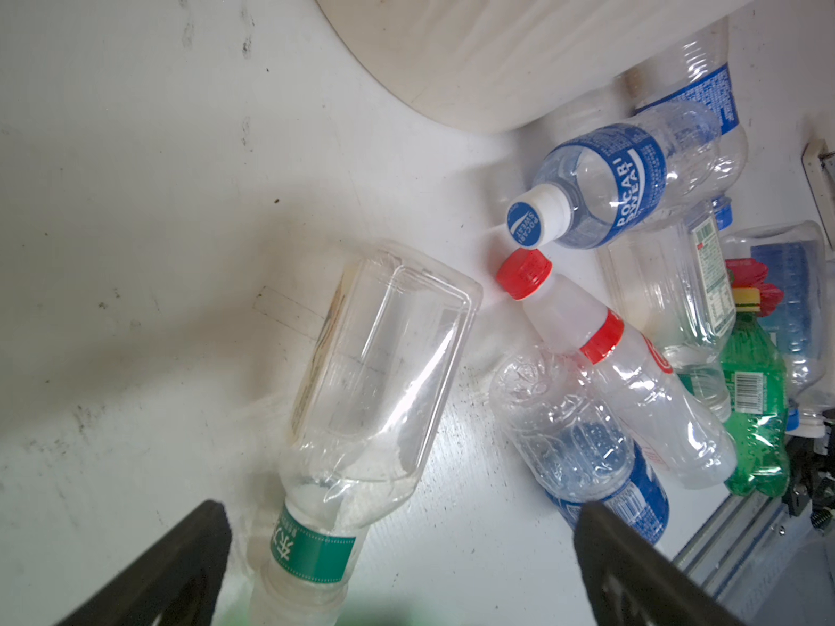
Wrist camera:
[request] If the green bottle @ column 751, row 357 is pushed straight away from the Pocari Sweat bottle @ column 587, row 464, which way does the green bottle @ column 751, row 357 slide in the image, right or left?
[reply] Right.
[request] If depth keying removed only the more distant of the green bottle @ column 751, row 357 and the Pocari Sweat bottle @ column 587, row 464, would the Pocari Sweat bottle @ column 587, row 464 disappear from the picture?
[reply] No.
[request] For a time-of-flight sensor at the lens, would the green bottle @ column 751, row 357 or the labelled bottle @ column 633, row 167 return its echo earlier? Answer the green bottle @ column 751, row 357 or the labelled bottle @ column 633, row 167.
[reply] The labelled bottle.
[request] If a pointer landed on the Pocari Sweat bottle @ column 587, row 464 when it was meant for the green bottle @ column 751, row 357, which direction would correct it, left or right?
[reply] Right.
